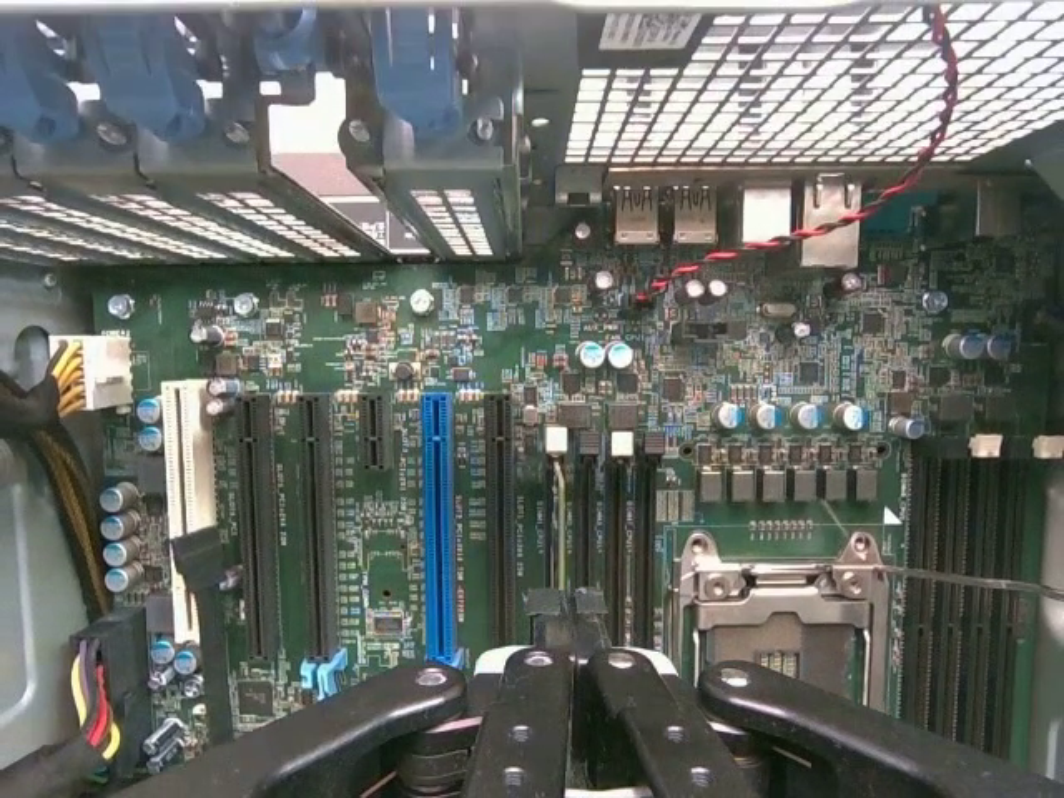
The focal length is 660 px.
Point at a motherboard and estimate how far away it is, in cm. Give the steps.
Position in the image: (416, 444)
Endpoints: (114, 495), (1038, 471)
Size in pixels = sqrt((1038 - 114)^2 + (495 - 471)^2) = 924 px
Actual size ≈ 31.4 cm
Distance from the camera = focal length * actual size / size in pixels = 660 * 31.4 / 924 = 22.4 cm
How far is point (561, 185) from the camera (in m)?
0.19
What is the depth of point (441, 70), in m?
0.10
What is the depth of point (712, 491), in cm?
21.7
